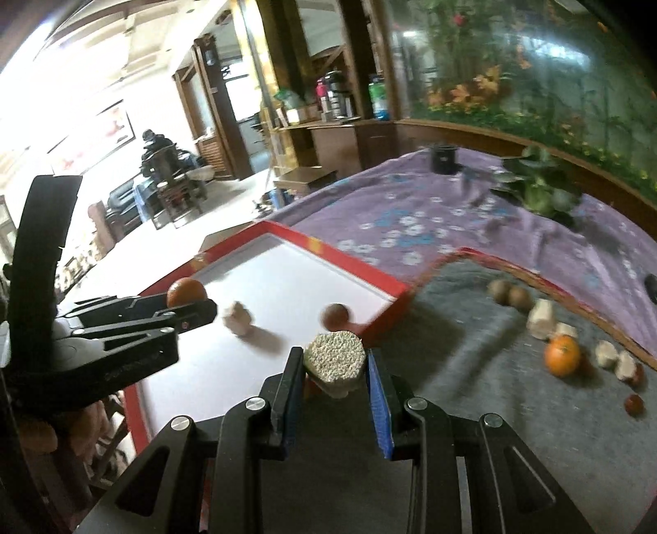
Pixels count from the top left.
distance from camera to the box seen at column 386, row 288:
232 mm
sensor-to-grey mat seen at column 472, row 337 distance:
192 mm
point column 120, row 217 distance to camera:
2850 mm
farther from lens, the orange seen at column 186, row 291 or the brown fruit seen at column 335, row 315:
the brown fruit
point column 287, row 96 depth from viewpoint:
1497 mm
